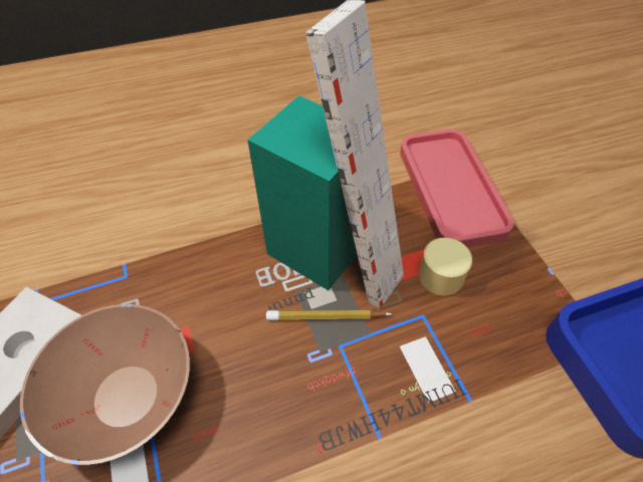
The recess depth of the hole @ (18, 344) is 15 mm.
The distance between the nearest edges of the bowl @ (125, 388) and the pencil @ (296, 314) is 74 mm.
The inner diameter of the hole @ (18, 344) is 23 mm.
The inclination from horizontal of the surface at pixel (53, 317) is 0 degrees.
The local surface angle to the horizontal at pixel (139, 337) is 50 degrees.
